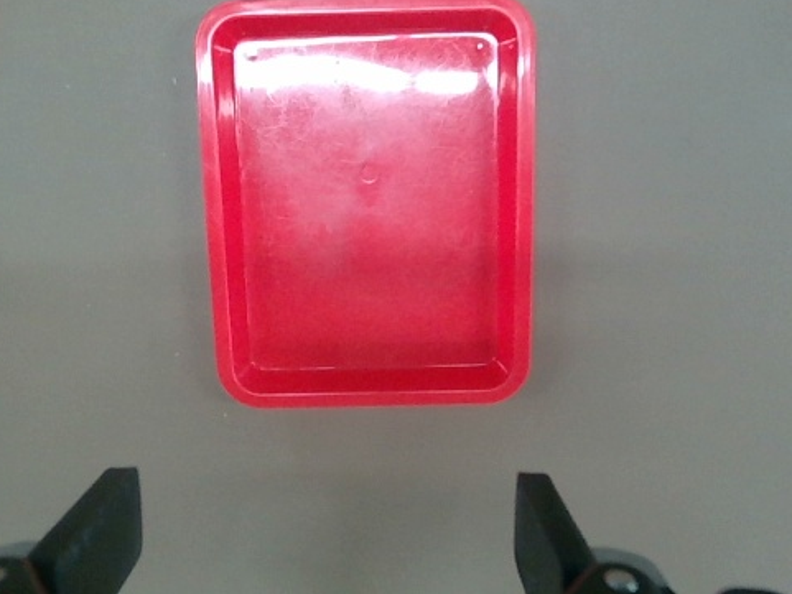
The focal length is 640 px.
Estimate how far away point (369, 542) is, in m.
0.60
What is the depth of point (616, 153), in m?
0.53
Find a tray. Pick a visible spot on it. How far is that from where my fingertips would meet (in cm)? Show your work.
Where the fingertips would meet: at (334, 486), depth ≈ 16.4 cm
Tray: at (366, 120), depth ≈ 52.9 cm
Forward = object depth - fingertip depth = 52.9 - 16.4 = 36.5 cm
Right of the fingertips ≈ 0.3 cm
Down from the fingertips ≈ -17.1 cm
Distance = √(forward² + right² + down²) = √(36.5² + 0.3² + (-17.1)²) = 40.3 cm
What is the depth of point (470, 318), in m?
0.56
